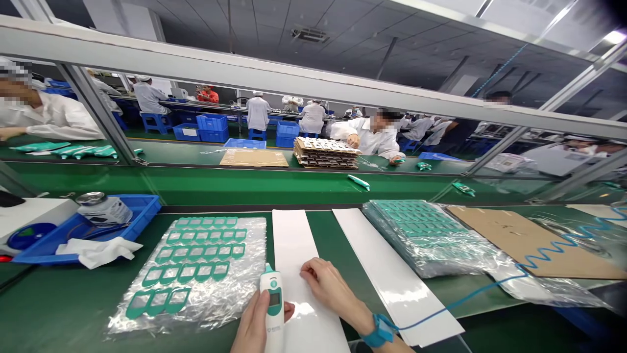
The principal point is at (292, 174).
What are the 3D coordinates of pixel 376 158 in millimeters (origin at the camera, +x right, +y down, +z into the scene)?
(734, -181, 1338)

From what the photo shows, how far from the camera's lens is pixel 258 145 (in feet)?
6.045

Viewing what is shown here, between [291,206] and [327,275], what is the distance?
0.276 meters

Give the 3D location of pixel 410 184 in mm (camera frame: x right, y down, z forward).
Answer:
(936, 109, 1216)

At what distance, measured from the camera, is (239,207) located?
0.505 meters

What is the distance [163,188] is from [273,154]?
2.150ft

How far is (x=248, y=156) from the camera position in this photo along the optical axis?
92.1cm

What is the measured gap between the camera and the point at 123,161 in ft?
2.188

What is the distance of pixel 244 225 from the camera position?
16.77 inches

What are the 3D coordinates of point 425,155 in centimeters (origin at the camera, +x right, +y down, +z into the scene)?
(204.8, -38.4, 234.5)

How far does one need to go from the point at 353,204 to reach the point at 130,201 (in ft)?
2.343

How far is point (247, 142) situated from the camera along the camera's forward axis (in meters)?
1.839

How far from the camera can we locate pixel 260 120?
3.102 m

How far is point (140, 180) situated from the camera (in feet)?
2.536

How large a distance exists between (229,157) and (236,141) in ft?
3.391

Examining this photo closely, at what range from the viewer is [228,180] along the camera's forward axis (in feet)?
2.393
